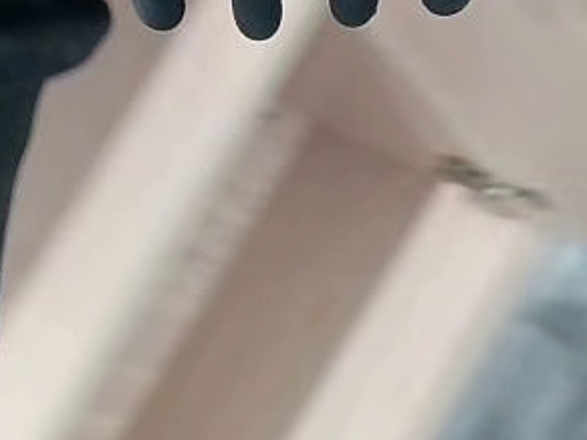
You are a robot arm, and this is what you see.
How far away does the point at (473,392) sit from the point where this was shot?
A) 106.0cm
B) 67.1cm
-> B
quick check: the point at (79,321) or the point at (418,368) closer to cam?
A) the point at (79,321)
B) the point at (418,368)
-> A
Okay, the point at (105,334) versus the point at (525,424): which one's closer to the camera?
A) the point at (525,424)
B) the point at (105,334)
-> B
